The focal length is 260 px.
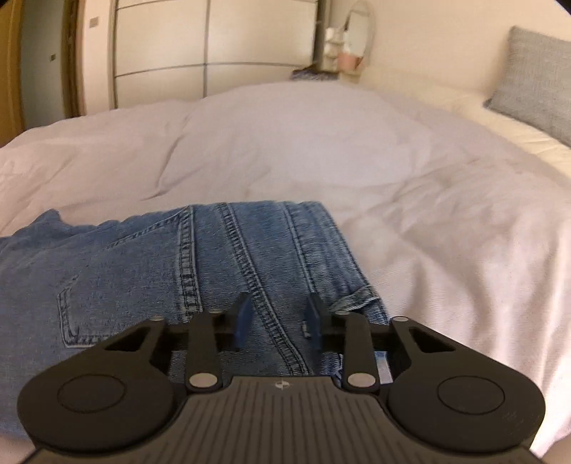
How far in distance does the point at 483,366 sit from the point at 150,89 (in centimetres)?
235.7

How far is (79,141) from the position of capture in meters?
0.570

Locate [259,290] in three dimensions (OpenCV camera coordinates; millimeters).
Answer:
(-14, 29, 152)

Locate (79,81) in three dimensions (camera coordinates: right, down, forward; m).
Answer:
(-1.673, -1.289, 1.406)

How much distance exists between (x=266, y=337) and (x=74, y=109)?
12.049 ft

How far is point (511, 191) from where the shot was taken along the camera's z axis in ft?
0.855

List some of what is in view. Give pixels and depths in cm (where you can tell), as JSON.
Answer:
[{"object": "wardrobe", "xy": [200, 53], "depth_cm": 163.6}, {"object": "jeans", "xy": [221, 264], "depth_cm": 16.8}, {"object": "white duvet", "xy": [357, 150], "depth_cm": 41.1}, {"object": "grey pillow", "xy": [535, 82]}]

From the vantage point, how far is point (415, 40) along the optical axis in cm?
89.7

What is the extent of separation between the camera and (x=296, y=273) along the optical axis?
159 millimetres

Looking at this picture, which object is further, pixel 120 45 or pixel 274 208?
pixel 120 45

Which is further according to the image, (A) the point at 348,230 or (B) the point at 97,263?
(A) the point at 348,230

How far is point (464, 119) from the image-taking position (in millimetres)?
589

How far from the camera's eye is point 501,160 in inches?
14.84

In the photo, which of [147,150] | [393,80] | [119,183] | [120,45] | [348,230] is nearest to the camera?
[348,230]

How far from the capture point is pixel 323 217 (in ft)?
0.640

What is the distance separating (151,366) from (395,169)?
0.433m

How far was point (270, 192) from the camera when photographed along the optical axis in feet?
1.103

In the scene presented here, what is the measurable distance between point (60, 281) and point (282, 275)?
17.9cm
